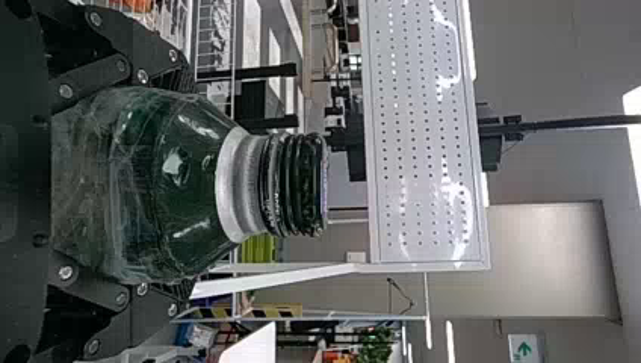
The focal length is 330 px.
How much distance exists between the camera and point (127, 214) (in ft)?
0.305

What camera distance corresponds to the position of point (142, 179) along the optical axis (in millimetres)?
91

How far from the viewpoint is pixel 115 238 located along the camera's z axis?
3.68 inches

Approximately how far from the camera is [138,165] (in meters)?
0.091

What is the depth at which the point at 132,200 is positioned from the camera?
9.2cm

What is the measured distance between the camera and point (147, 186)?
9.1 centimetres

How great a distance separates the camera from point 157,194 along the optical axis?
0.300 ft

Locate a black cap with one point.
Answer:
(294, 185)
